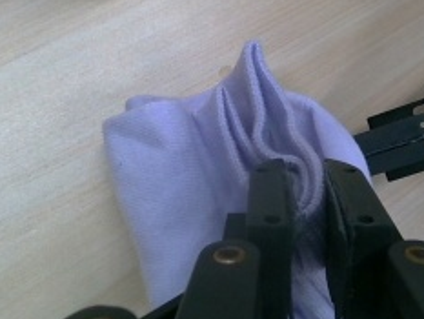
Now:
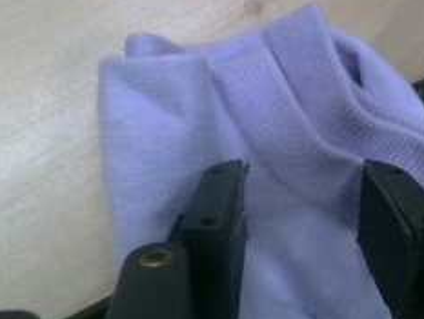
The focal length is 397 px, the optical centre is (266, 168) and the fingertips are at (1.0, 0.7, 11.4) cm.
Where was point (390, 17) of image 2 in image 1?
[338, 81]
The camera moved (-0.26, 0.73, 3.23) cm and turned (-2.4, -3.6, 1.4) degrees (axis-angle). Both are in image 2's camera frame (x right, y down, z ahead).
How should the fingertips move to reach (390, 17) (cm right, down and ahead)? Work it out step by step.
Match in image 1: (338, 81)
Lens distortion: small
Without the rotation = (338, 81) rotated by (2.4, 3.6, -1.4) degrees = (363, 60)
Disparity in y = 60 - 17 = 43 px
Pixels from centre = 60 - 168 = -108 px
Depth = (focal length · move down - pixels from centre · move ahead) / disparity = (397 · 0.73 - (-108) · 3.23) / 43 = (289.81 - (-348.84)) / 43 = 638.65 / 43 = 14.9 cm
Right of the camera = (x - centre x) · depth / focal length = (390 - 266) · 14.9 / 397 = 4.7 cm
Down from the camera = (y - centre y) · depth / focal length = (17 - 168) · 14.9 / 397 = -5.7 cm
From the fingertips = (right, down, depth) - fingertips = (4.7, -5.7, 14.9) - (1.0, 0.7, 11.4) = (3.7, -6.4, 3.5) cm
Between the fingers? no
